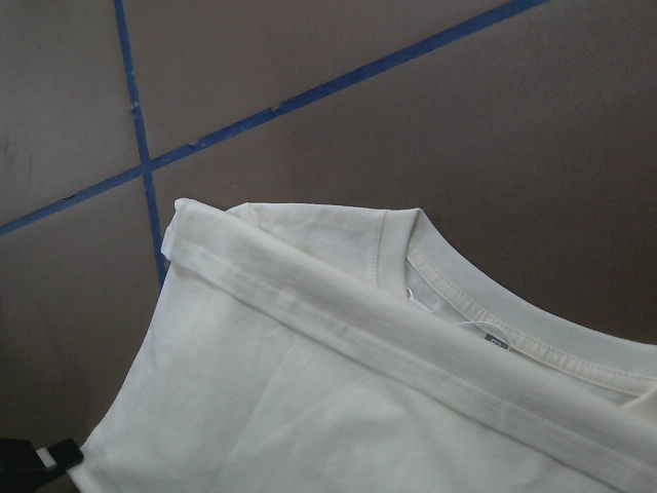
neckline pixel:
column 481, row 306
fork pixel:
Fork not found.
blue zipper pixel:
No blue zipper in view.
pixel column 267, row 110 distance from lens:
364 mm.
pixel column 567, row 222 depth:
279 mm.
